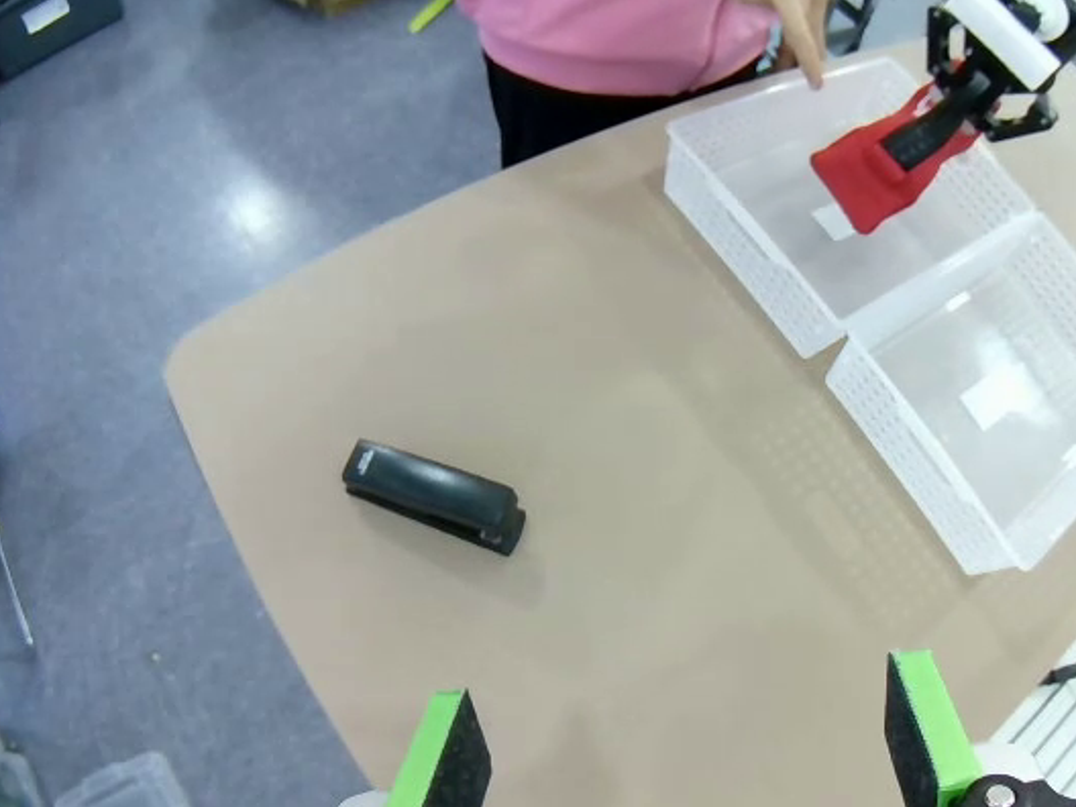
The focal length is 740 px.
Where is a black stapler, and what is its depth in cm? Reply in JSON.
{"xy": [471, 508], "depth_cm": 43.3}
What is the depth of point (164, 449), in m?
1.344
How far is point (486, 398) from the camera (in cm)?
51.5
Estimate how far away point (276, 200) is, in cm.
157.5
